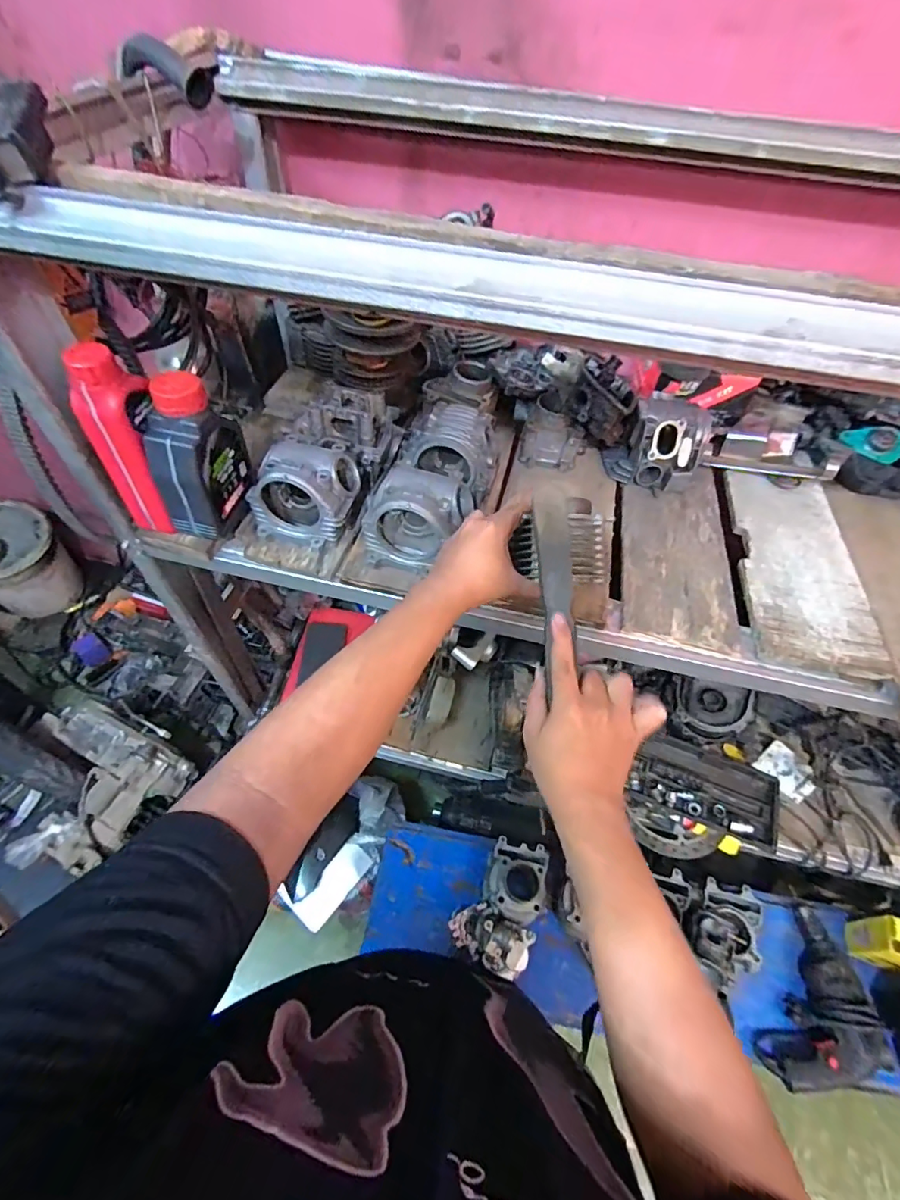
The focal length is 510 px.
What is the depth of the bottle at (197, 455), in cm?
62.4
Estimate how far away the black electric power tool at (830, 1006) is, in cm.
86.1
